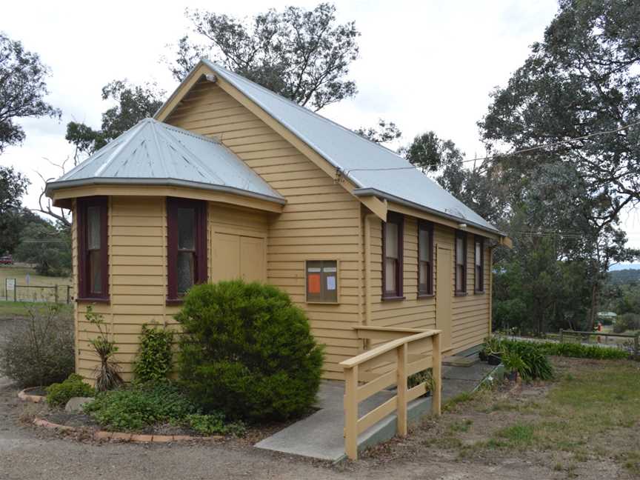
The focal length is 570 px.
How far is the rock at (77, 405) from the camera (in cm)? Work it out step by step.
Edge pixels: (64, 409), (93, 398)
Actual size ≈ 42.3 cm
Size in pixels = √((93 − 64)² + (409 − 398)²) = 31 px
Depth = focal length × actual size / size in pixels = 570 × 42.3 / 31 = 777.8 cm
